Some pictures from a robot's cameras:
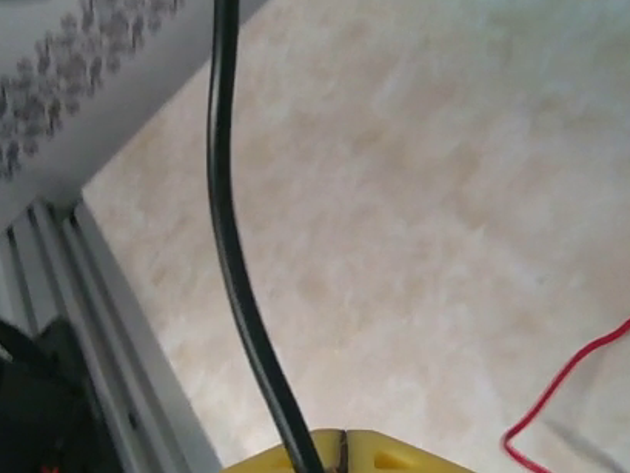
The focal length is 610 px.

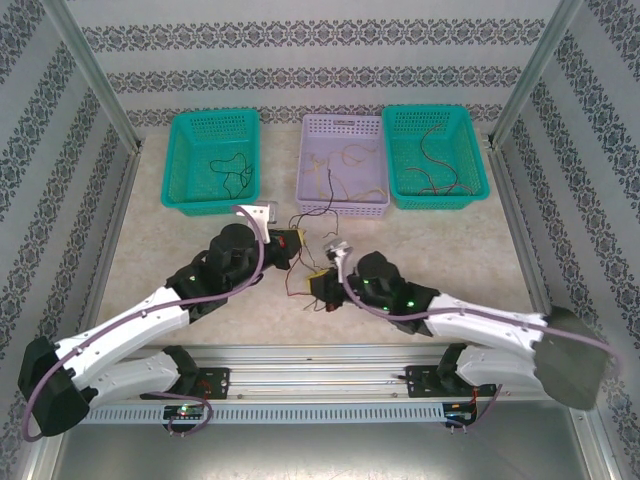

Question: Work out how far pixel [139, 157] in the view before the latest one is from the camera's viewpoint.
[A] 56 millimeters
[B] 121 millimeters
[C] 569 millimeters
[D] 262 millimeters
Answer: C

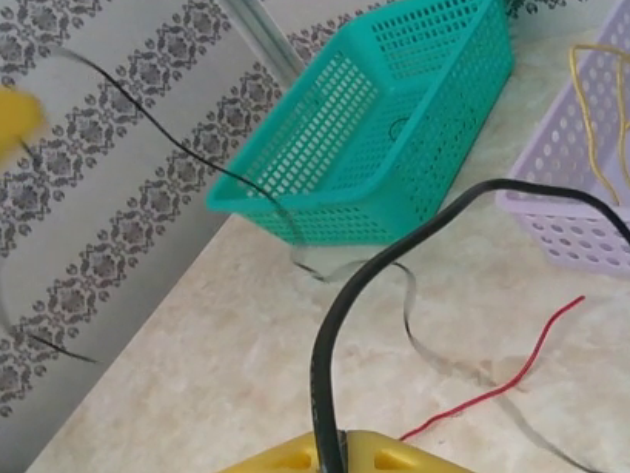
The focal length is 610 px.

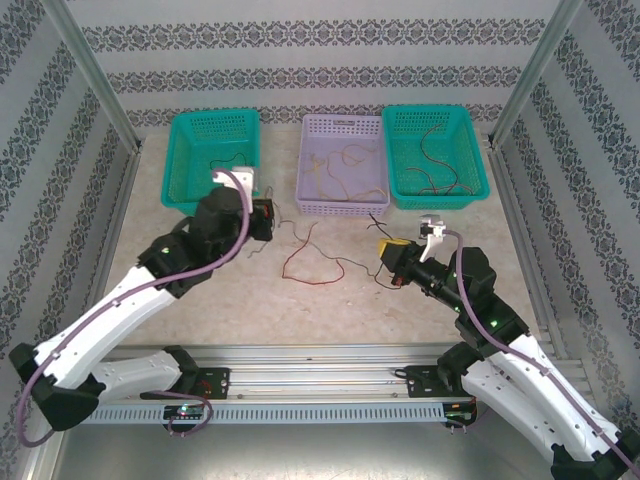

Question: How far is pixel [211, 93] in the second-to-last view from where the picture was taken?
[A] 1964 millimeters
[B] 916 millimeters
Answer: B

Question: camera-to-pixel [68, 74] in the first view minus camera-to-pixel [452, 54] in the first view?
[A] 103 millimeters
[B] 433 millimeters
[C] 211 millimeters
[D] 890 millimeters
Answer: C

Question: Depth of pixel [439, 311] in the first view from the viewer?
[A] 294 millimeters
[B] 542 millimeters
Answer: A

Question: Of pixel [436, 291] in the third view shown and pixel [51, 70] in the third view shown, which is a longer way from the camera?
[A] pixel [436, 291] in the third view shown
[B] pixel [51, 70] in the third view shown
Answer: B

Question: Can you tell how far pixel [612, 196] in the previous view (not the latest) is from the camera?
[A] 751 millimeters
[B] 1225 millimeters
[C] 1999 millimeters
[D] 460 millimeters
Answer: D

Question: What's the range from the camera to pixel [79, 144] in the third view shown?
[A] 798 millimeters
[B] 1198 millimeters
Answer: A

